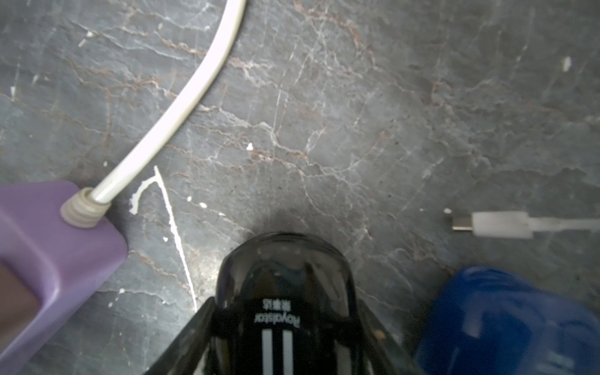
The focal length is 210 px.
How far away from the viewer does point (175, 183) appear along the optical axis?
0.100 meters

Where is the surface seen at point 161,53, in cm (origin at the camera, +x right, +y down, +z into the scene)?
(-5.8, -5.6, 9.5)

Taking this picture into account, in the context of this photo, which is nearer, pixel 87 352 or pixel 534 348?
pixel 534 348

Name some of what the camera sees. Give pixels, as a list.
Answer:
- black electric shaver [282,270]

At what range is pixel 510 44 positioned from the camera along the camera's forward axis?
0.298 ft

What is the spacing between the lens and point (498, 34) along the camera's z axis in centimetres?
9.0

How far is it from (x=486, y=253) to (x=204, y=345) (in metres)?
0.126

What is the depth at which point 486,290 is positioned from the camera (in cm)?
7.7

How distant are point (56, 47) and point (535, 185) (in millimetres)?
227

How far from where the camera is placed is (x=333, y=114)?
9.5 centimetres

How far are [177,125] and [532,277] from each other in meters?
0.179

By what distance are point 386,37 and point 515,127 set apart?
0.228 feet

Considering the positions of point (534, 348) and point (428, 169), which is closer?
point (534, 348)

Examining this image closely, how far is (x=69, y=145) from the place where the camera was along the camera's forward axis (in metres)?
0.100

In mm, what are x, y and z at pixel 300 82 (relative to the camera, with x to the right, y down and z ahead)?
(5, -44, 94)

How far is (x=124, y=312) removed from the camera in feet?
0.352

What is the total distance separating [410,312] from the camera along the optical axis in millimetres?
103
